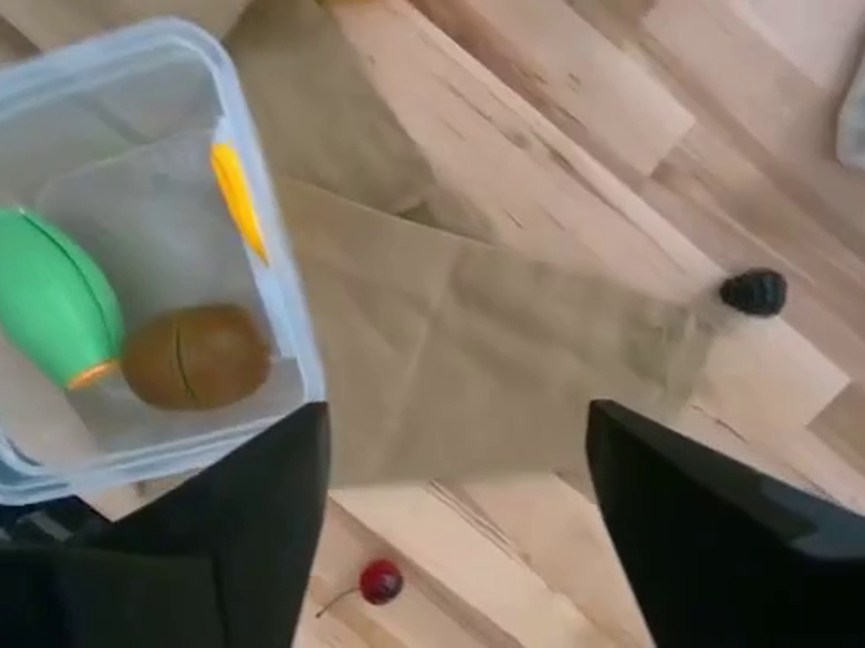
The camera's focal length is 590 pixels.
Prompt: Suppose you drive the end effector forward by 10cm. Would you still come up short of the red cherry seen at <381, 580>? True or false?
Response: True.

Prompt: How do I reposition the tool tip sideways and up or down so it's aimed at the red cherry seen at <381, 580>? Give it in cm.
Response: left by 2.8; down by 18.7

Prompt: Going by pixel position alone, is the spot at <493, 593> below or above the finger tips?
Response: Below.

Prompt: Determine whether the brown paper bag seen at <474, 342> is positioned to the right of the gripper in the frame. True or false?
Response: True.

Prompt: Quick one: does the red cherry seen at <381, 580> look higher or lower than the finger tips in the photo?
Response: Lower.

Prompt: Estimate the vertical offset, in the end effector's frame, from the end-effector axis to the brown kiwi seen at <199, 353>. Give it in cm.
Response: down by 4.5

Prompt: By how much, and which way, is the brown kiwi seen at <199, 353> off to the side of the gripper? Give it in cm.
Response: left by 10.4

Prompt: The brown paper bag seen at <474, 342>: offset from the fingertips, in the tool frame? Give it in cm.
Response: right by 2.0; down by 5.5; forward by 17.5

